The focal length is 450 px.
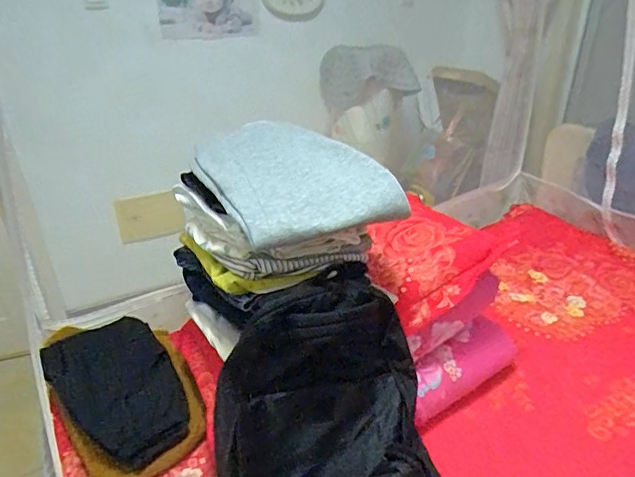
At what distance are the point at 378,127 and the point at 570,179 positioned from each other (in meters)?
0.82

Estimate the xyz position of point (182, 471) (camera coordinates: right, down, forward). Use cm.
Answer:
(-25.5, 43.8, 85.7)

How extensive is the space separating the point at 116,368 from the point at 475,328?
2.700ft

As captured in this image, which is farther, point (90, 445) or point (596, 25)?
point (596, 25)

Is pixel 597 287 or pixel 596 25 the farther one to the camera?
pixel 596 25

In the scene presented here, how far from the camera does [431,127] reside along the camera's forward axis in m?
2.49

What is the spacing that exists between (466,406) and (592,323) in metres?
0.51

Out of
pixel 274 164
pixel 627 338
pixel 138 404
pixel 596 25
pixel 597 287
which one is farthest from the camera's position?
pixel 596 25

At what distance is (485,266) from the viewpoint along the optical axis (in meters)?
0.92

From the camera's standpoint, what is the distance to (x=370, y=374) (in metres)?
0.76

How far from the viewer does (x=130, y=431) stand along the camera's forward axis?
0.88 metres

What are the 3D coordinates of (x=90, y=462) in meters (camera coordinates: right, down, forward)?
(-0.426, 0.421, 0.853)

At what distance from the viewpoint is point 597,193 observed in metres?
1.51

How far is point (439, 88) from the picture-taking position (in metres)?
2.54

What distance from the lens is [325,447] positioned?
0.73m

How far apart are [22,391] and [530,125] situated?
2.54m

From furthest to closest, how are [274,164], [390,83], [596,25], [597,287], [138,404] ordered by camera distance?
[596,25], [390,83], [597,287], [138,404], [274,164]

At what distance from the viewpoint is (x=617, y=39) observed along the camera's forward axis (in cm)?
230.8

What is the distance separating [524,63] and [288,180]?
1.98 m

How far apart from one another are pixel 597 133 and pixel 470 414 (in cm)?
101.8

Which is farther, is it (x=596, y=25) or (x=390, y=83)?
(x=596, y=25)

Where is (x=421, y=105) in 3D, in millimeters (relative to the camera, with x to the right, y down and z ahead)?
(545, -699, 2384)

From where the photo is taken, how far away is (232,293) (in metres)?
0.74
